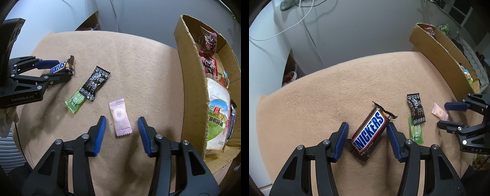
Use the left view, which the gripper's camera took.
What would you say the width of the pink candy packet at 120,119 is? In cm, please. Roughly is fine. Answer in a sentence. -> Measured across, the pink candy packet at 120,119 comes to 2 cm.
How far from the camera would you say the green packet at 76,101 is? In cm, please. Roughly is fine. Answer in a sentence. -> The range from the camera to the green packet at 76,101 is 13 cm.
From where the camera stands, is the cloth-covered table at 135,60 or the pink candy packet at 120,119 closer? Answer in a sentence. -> The nearer to the camera, of the cloth-covered table at 135,60 and the pink candy packet at 120,119, is the pink candy packet.
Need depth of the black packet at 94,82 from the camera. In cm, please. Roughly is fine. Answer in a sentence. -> The camera sees the black packet at 94,82 at a depth of 13 cm.
